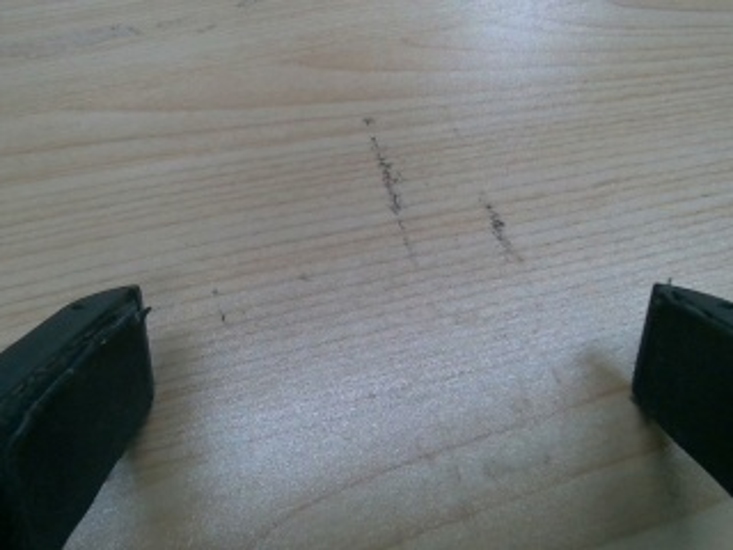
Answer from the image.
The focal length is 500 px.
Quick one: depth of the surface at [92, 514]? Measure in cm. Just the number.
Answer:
8.5
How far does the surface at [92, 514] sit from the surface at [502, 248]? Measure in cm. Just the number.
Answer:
9.6
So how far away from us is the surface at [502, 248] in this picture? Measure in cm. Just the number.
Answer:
11.2
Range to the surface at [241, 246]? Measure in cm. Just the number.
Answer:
11.0
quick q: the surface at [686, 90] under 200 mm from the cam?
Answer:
Yes
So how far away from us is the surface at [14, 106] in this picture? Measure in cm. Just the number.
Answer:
12.6
